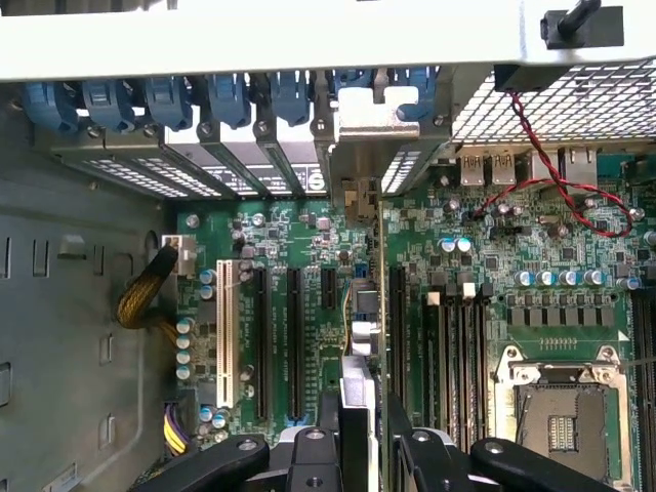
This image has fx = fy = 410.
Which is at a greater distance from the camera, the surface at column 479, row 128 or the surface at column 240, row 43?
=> The surface at column 479, row 128
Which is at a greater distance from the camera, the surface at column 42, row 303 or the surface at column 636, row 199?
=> The surface at column 636, row 199
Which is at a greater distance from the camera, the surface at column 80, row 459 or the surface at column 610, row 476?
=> The surface at column 610, row 476
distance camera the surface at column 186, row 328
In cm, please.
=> 24.4 centimetres
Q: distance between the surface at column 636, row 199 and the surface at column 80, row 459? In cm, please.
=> 32.4 centimetres
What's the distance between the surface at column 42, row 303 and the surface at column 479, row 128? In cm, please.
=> 20.0 centimetres
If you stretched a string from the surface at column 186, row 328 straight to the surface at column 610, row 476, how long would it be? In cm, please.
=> 26.5 centimetres
